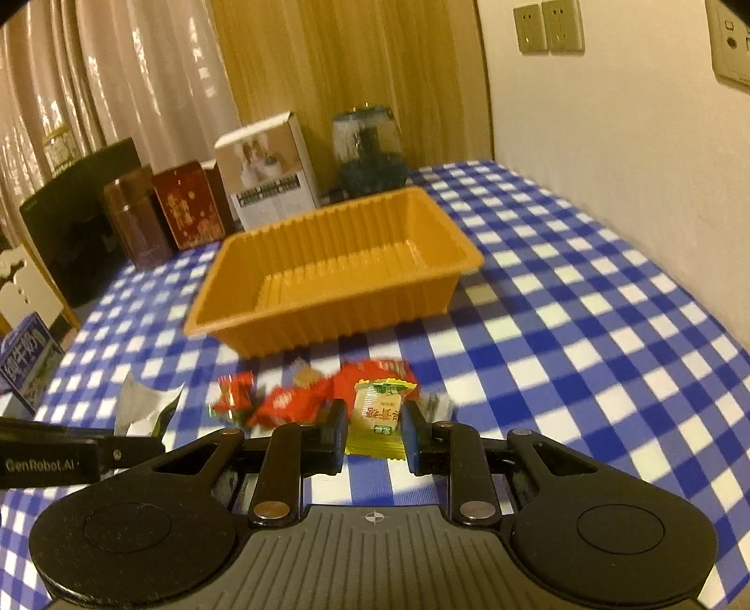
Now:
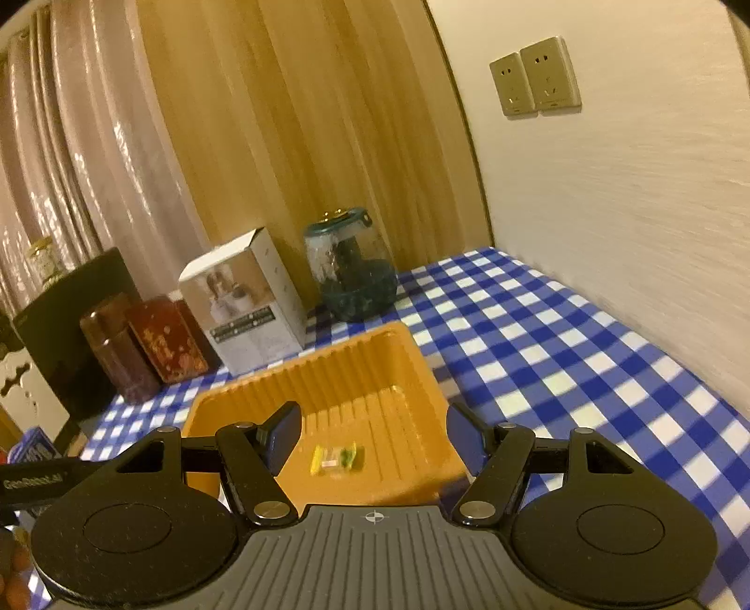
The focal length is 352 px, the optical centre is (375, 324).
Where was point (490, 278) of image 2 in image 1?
[489, 181]
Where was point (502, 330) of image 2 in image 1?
[498, 213]
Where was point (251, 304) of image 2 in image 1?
[280, 171]
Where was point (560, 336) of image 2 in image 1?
[547, 223]
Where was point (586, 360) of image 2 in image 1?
[567, 241]
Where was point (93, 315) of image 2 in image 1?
[117, 181]
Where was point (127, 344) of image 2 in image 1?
[147, 210]
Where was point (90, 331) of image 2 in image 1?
[112, 196]
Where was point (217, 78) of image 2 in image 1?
out of view
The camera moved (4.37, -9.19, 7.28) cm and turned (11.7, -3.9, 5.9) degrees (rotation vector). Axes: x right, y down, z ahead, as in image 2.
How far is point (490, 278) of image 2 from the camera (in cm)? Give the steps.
In image 1: (489, 181)
Lens distortion: too large to triangulate
Depth ≈ 54.4 cm
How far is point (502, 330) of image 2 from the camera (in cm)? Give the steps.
In image 1: (498, 213)
Lens distortion: too large to triangulate
Depth ≈ 42.0 cm
